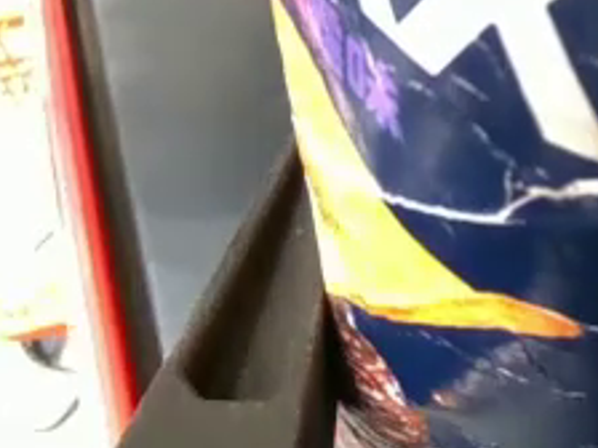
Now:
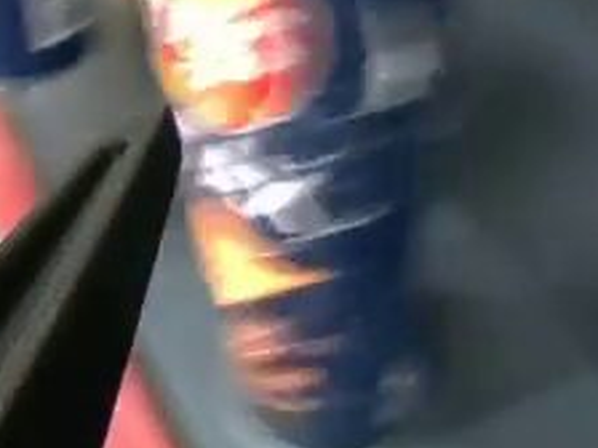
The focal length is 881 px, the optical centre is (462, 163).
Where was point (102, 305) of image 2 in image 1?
on the gripper
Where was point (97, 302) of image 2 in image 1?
on the gripper
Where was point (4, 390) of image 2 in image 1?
on the gripper
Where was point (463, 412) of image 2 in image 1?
out of view
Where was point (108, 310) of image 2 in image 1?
on the gripper
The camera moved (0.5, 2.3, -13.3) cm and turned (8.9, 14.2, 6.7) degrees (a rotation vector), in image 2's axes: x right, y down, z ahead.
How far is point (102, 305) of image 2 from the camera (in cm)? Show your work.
Same point in image 1: it moves with the camera, so can't triangulate
Depth by eye ≈ 9.4 cm
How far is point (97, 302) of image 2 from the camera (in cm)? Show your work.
Same point in image 1: it moves with the camera, so can't triangulate
Depth by eye ≈ 9.2 cm
